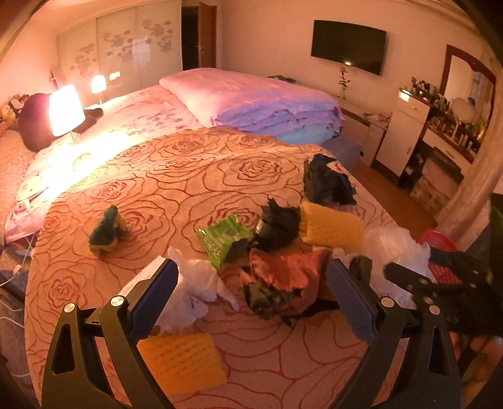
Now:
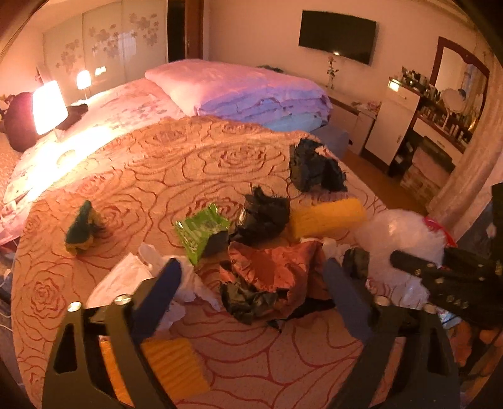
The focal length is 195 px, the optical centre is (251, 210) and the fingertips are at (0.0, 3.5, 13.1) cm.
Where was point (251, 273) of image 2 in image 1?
[270, 275]
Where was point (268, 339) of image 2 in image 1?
[281, 337]
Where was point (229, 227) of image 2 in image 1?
[248, 236]
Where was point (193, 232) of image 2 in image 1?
[216, 238]
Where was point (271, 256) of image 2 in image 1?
[286, 262]
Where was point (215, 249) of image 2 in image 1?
[235, 255]
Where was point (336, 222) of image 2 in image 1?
[344, 234]
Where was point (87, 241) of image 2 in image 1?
[111, 243]
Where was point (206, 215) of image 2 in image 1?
[227, 224]
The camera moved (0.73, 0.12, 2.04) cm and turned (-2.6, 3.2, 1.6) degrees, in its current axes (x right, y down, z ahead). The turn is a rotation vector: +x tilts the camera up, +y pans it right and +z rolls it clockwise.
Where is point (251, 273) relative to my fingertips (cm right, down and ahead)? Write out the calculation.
Same point in image 1: (270, 275)
Lens distortion: small
With the camera's turn undone = (270, 275) rotated by (2.6, -3.2, -1.6) degrees = (261, 265)
Parallax in x = 261 - 251 = 10 px
Pixels from centre = 261 - 251 = 10 px
Depth = (focal length * move right - pixels from centre * move ahead) / parallax = (195 * 0.73 - 10 * 2.04) / 10 = (142.35 - 20.4) / 10 = 121.95 / 10 = 12.2 cm
Right of the camera ~ 0.0 cm
Down from the camera ~ 4.1 cm
From the fingertips = (right, down, depth) - fingertips = (0.0, 4.1, 12.2) - (0.0, 3.5, 13.1) = (0.0, 0.6, -0.9) cm
Between the fingers? yes
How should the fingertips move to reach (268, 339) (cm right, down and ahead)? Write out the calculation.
Same point in image 1: (281, 337)
Lens distortion: large, but it has little effect on this depth
With the camera's turn undone = (281, 337) rotated by (2.6, -3.2, -1.6) degrees = (273, 323)
Parallax in y = 323 - 339 = -16 px
Pixels from centre = 323 - 210 = 113 px
Depth = (focal length * move down - pixels from centre * move ahead) / parallax = (195 * 0.12 - 113 * 2.04) / (-16) = (23.4 - 230.52) / (-16) = -207.12 / (-16) = 12.9 cm
Right of the camera ~ 1.4 cm
Down from the camera ~ 10.3 cm
From the fingertips = (right, down, depth) - fingertips = (1.4, 10.3, 12.9) - (0.0, 3.5, 13.1) = (1.4, 6.8, -0.2) cm
Between the fingers? no
